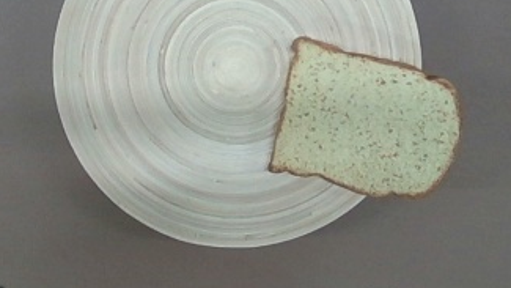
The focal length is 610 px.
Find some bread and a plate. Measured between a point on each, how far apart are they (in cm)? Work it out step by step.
Bread: at (368, 123), depth ≈ 48.8 cm
Plate: at (183, 16), depth ≈ 51.8 cm
Offset in the image plane ≈ 17.4 cm
Depth offset = 51.8 - 48.8 = 3.0 cm
Total distance = sqrt(offset in the image plane^2 + depth offset^2) = sqrt(17.4^2 + 3.0^2) = 17.7 cm
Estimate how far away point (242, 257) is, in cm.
56.3
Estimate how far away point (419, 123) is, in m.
0.47
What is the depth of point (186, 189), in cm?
52.8
